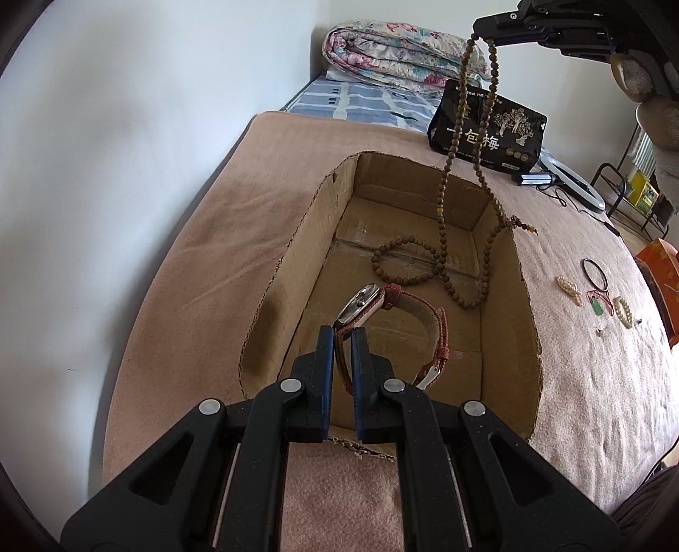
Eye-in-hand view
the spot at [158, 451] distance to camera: 1.7 in.
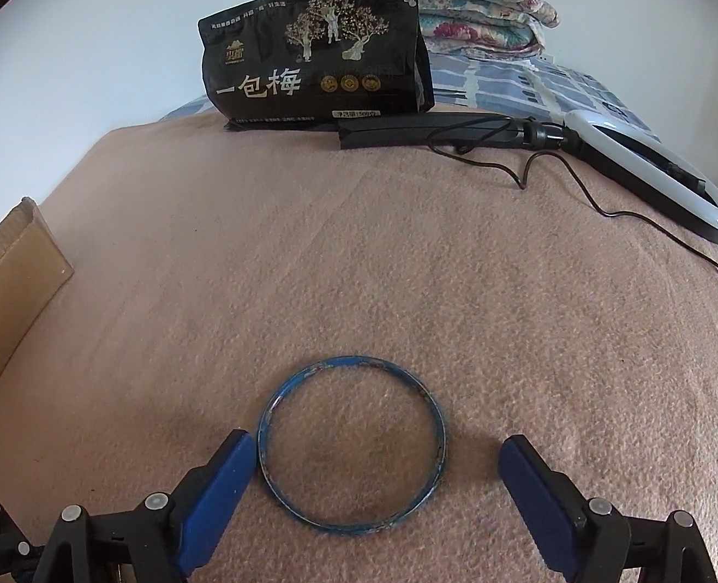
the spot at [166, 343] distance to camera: 5.9 in.
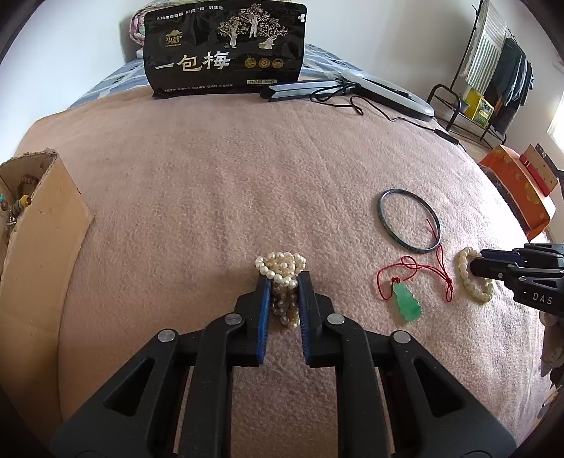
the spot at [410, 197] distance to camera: 7.4 in.
